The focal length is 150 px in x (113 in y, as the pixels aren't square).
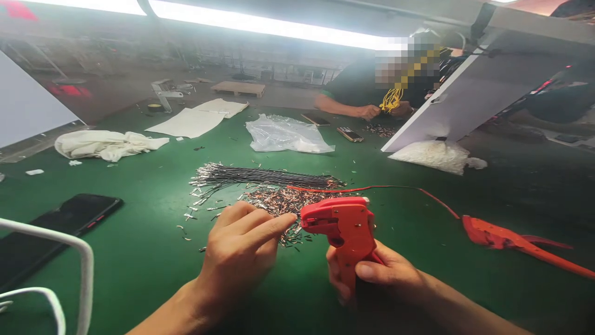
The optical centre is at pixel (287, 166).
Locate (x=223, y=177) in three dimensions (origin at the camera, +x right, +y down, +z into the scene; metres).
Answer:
(-0.144, 0.033, 0.331)

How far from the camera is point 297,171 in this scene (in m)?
0.381

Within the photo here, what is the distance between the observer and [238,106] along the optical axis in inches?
28.11

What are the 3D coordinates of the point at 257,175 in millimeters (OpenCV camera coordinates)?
(-69, 28, 340)

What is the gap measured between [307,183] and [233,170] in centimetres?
17.9

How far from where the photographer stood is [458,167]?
0.429 metres

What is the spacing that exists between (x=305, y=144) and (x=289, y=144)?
57mm

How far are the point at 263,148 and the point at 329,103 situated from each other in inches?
23.10

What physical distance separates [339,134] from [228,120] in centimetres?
45.6

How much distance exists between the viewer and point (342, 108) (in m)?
0.755

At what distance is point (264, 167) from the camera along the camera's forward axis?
38.3cm

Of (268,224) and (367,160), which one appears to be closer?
(268,224)

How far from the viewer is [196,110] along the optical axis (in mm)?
629

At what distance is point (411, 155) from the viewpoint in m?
0.453

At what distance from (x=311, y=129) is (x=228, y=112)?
1.245 ft

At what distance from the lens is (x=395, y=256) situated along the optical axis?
6.39 inches

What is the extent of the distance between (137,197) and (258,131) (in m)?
0.348

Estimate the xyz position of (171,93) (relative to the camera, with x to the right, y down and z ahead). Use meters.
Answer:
(-0.437, -0.363, 0.554)

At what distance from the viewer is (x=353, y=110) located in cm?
73.4

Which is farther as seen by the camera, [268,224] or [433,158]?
[433,158]
